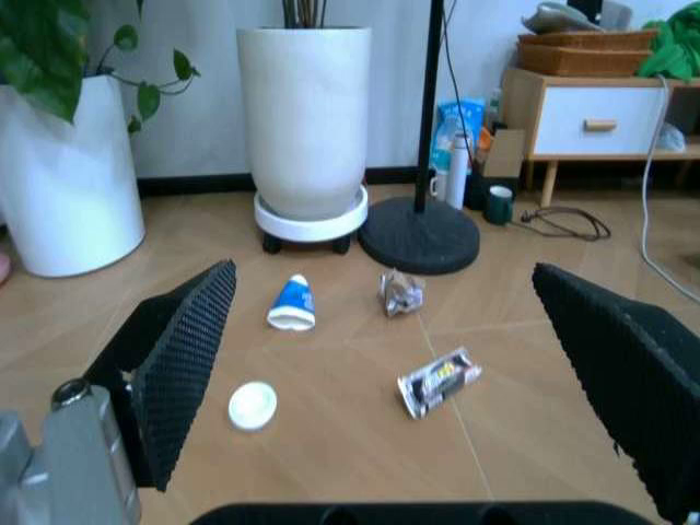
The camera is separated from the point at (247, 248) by 47.9 in.
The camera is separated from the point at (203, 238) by 49.9 in.
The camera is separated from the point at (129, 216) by 46.3 in.
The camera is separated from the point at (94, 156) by 40.4 in.
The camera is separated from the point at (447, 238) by 45.6 in.
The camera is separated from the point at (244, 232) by 51.4 in.
